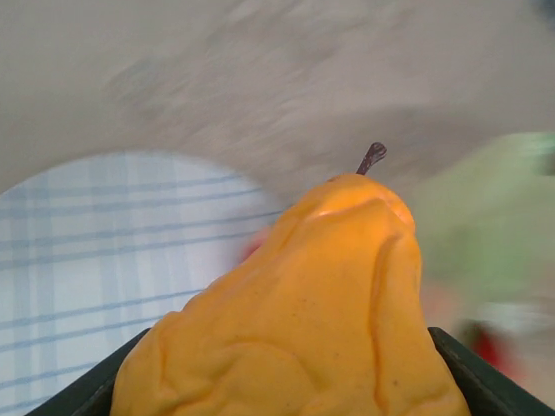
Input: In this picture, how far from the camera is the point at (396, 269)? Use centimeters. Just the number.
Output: 8.0
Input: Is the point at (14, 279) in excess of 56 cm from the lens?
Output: no
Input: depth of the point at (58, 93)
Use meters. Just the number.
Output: 0.299
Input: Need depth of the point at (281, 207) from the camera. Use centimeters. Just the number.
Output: 30.4
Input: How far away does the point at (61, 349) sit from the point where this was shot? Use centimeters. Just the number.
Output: 22.7
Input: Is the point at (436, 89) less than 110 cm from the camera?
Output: yes
